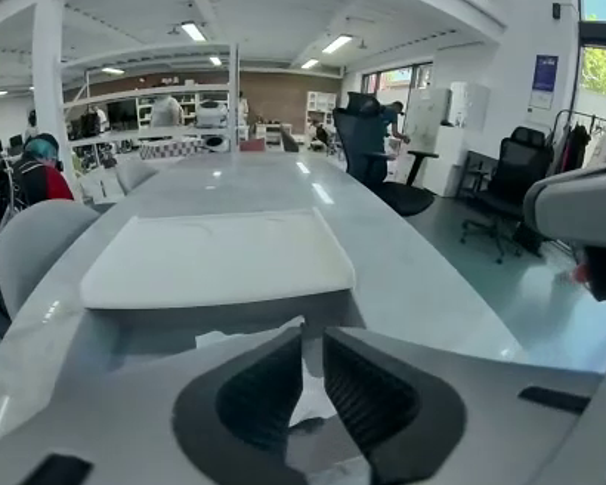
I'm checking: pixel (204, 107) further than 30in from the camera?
yep
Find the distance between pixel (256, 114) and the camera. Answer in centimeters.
The depth is 462.7cm.
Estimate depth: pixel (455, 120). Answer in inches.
Approximately 99.0in.
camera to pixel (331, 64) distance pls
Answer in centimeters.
The depth is 436.2cm.
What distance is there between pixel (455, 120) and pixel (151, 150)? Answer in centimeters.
Approximately 422.7cm.
